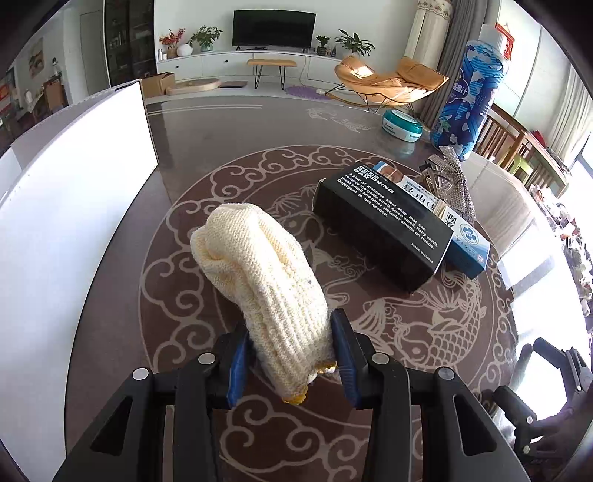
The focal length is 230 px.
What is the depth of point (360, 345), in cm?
8.5
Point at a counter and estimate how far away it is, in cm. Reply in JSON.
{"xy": [230, 126], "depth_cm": 26.6}
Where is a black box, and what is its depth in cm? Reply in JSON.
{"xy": [382, 226], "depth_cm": 13.9}
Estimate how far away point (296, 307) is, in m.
0.101
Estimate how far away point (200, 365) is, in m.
0.072
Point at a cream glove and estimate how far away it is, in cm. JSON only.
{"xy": [259, 274], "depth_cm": 10.0}
